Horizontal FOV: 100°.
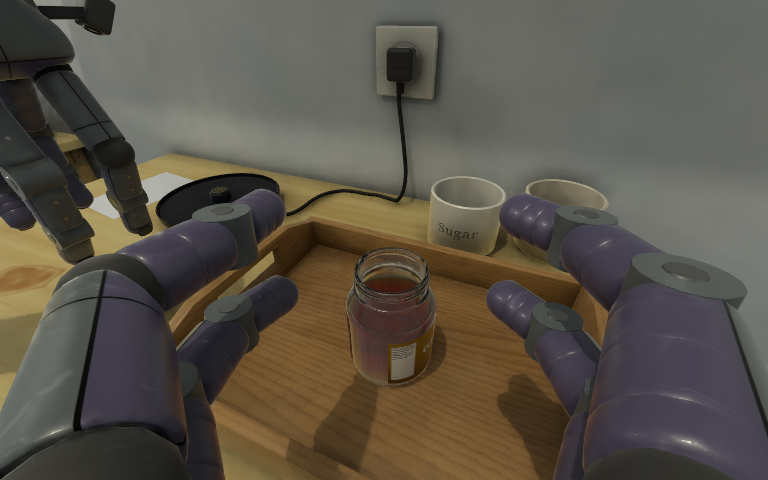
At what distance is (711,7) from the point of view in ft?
1.009

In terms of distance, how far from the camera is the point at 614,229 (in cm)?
10.0

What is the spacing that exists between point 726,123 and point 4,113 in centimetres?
61.0

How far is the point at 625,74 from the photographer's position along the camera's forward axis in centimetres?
35.7

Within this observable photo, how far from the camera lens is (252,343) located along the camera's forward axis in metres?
0.141

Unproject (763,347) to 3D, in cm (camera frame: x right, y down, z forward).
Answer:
(53.4, 15.1, 45.4)

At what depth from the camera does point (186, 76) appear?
60.0 centimetres

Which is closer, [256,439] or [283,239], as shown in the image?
[256,439]

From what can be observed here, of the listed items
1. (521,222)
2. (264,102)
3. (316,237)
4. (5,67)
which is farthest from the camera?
(264,102)

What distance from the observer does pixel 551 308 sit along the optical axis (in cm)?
13.7

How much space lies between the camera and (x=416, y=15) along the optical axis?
0.405 metres

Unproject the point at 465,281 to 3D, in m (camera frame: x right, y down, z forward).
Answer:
(0.090, 0.046, 0.358)

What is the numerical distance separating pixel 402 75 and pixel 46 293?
489 millimetres

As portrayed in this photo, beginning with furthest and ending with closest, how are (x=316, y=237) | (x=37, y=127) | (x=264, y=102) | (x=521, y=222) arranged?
(x=264, y=102) → (x=316, y=237) → (x=37, y=127) → (x=521, y=222)

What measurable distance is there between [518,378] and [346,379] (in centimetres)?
14.1

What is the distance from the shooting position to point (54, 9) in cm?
22.8

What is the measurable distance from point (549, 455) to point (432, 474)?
8.1cm

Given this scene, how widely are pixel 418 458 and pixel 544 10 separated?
450 millimetres

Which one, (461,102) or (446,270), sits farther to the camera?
(461,102)

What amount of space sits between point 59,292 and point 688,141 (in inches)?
20.69

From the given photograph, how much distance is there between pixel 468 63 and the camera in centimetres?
41.1

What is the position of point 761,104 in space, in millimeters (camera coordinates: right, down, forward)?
(384, -138, 329)
